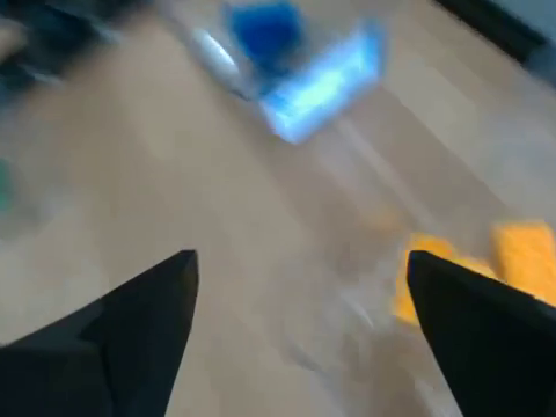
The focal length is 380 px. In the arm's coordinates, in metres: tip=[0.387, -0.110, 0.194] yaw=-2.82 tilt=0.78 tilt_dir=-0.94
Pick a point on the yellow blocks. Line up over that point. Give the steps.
Yellow blocks: at (527, 265)
Spot straight below the gripper: (353, 318)
Error right in the picture ≈ 0.115 m
Error up in the picture ≈ 0.029 m
Picture right, in the arm's axes = (cos(yaw), sin(yaw)) = (cos(-2.82), sin(-2.82)) = (-0.949, -0.316)
Picture up, in the arm's axes = (-sin(yaw), cos(yaw)) = (0.316, -0.949)
Move = error right * picture right + error up * picture up = 0.115 * (-0.949, -0.316) + 0.029 * (0.316, -0.949) = (-0.100, -0.064) m
Target = tip + move = (0.387, -0.110) + (-0.100, -0.064) = (0.287, -0.174) m
Distance to move = sqrt((-0.100)^2 + (-0.064)^2) = 0.119 m
Lined up before moving (within 0.02 m)? 0.119 >= 0.02, so no
